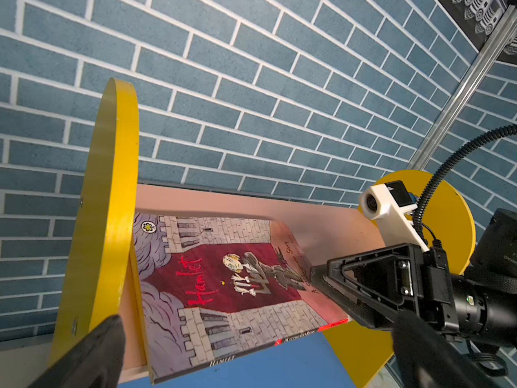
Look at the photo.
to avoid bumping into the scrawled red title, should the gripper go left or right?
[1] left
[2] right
[2]

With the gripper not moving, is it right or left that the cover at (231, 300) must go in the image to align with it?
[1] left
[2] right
[2]

